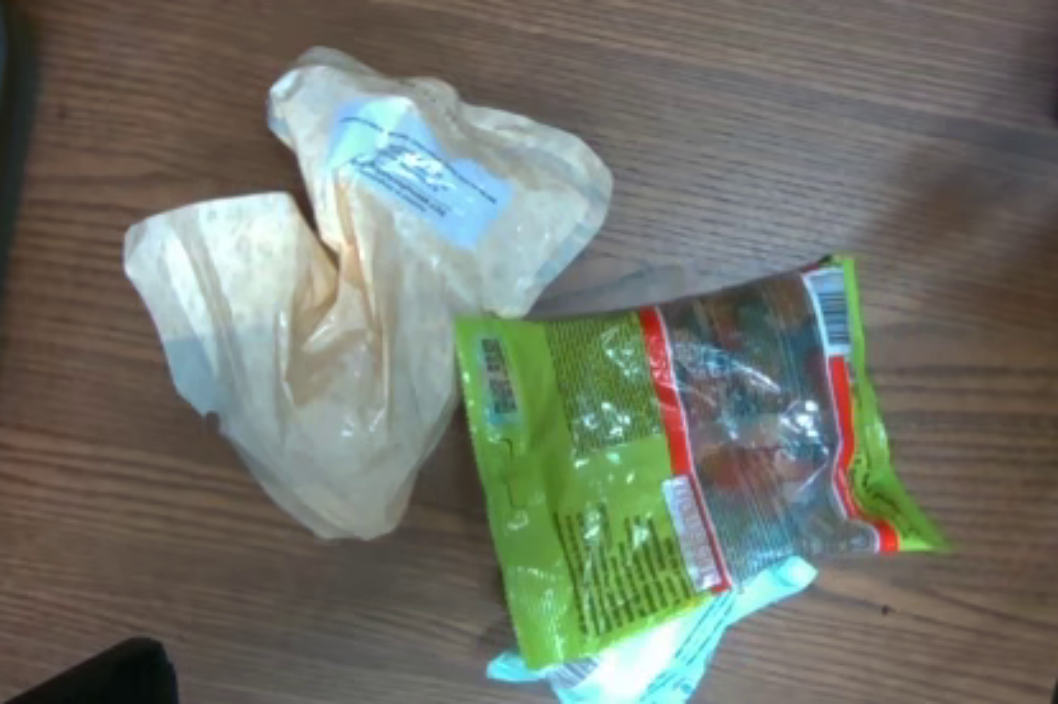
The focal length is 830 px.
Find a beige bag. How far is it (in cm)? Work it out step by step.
Position in the image: (460, 192)
Edges: (225, 433), (455, 95)
Apparent size = √((455 − 225)² + (433 − 95)²) = 409 px
Actual size ≈ 16.0 cm
Depth = focal length × actual size ÷ apparent size = 830 × 16.0 ÷ 409 = 32.5 cm
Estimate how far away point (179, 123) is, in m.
0.354
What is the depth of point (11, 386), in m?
0.357
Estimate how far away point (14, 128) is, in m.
0.350
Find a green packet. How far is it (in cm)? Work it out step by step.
Position in the image: (676, 422)
Edges: (487, 498), (873, 393)
Apparent size = √((873 − 487)² + (498 − 393)²) = 400 px
Actual size ≈ 17.2 cm
Depth = focal length × actual size ÷ apparent size = 830 × 17.2 ÷ 400 = 35.7 cm
